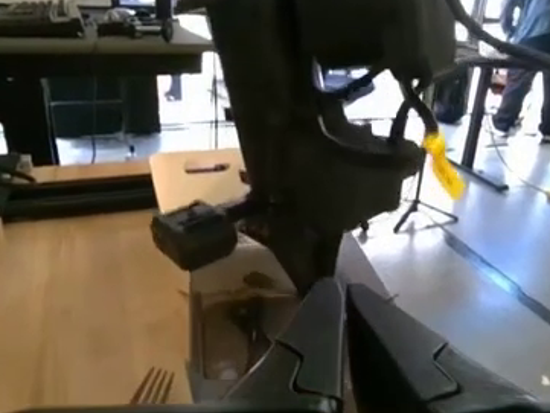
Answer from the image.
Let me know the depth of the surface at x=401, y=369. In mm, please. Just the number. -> 65
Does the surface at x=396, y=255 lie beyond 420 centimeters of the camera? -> No
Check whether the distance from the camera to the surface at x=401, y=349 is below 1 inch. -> No
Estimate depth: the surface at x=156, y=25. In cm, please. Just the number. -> 104.0
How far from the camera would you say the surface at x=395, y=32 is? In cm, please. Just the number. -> 22.2
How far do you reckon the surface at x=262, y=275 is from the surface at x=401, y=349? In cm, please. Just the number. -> 30.4
